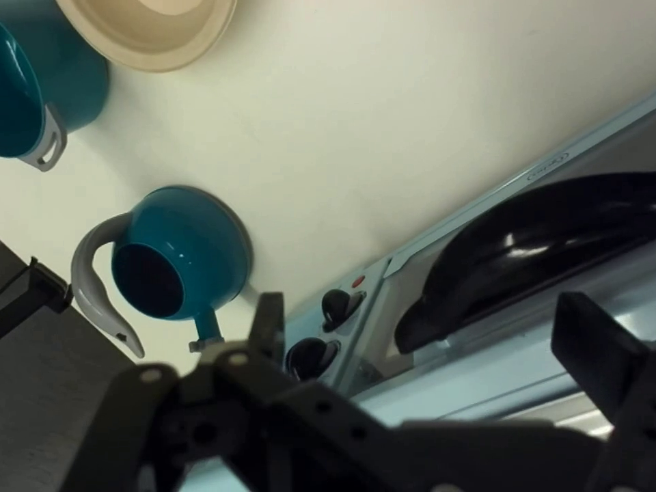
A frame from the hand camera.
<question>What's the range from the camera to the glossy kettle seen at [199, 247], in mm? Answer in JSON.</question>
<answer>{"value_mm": 407}</answer>
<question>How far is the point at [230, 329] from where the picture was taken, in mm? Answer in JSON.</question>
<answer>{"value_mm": 513}</answer>
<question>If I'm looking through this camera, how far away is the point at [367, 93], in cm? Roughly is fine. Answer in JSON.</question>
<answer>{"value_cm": 35}</answer>
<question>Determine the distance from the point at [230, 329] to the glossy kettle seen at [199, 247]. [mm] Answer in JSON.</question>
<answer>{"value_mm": 135}</answer>
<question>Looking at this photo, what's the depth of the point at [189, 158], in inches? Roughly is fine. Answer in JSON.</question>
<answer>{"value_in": 17}</answer>
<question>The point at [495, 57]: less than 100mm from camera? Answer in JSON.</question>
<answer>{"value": false}</answer>
